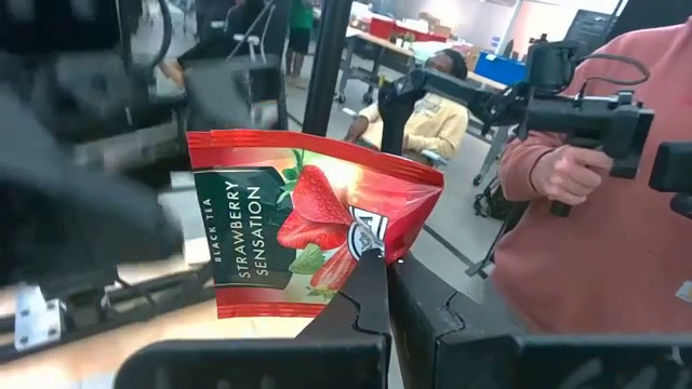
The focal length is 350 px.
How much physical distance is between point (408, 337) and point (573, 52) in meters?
0.65

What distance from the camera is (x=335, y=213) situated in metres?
0.11

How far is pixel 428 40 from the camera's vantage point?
4016 millimetres

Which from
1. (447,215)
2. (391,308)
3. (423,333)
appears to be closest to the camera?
(423,333)

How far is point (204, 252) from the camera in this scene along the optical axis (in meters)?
0.74

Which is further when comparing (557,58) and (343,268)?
(557,58)

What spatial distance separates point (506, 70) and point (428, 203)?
10.458 ft

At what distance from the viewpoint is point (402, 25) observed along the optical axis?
397.9cm

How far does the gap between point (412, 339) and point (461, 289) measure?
2.24 metres

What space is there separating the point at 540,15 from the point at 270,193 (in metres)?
4.54

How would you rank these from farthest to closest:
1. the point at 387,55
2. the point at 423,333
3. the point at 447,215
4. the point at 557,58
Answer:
the point at 387,55 > the point at 447,215 > the point at 557,58 > the point at 423,333

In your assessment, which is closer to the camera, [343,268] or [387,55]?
[343,268]

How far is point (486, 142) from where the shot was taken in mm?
4067

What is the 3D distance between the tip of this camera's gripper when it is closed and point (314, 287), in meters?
0.02

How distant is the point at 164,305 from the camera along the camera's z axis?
2.010ft

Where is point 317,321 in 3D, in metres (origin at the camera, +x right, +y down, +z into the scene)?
(-0.006, 0.022, 0.063)

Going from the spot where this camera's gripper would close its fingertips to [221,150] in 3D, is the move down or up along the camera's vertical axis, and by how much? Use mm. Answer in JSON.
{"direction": "up", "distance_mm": 33}

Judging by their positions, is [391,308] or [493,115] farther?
[493,115]

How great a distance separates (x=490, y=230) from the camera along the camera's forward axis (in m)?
2.83

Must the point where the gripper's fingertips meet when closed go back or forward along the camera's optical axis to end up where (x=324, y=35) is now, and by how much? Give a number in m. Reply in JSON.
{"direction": "forward", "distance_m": 0.423}

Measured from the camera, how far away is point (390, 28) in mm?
3921

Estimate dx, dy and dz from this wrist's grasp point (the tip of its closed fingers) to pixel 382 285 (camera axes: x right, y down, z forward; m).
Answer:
(-0.003, 0.000, -0.031)

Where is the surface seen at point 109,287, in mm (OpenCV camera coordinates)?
(-424, 159, 615)

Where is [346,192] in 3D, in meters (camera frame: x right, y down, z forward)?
(-0.001, -0.002, 0.105)

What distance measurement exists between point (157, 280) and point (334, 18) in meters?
0.56

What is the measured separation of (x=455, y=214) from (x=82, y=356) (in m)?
2.73

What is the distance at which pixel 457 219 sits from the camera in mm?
2841
